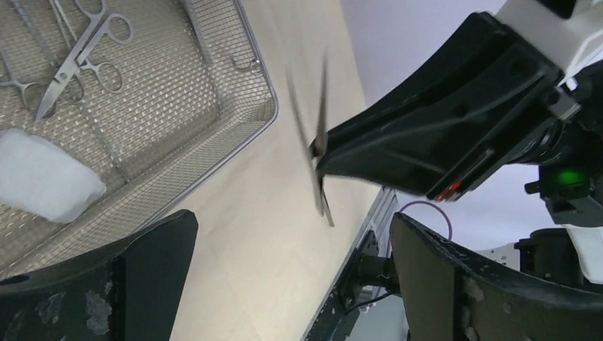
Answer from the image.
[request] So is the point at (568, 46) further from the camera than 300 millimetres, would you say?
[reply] no
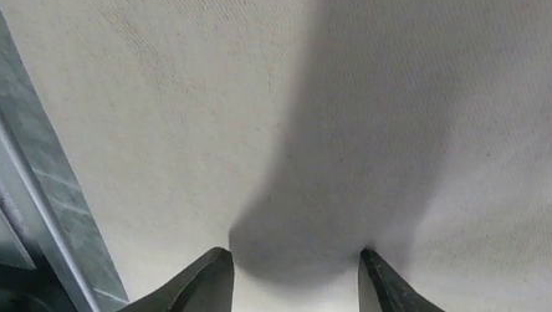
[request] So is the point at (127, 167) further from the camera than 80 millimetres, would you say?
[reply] yes
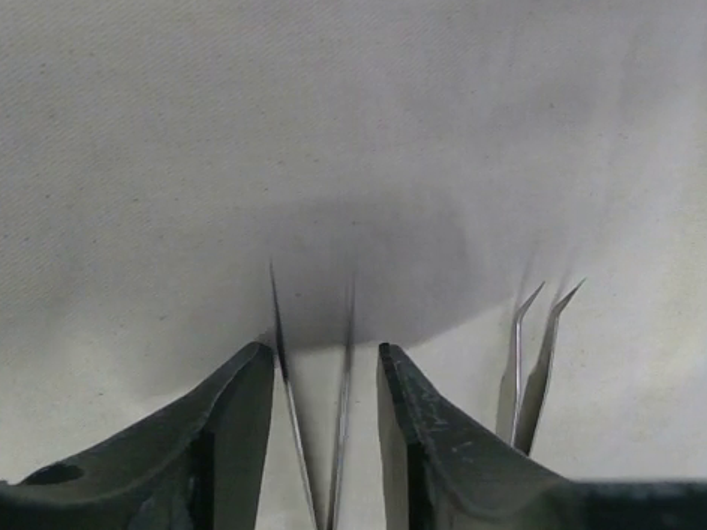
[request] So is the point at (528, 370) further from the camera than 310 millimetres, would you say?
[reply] no
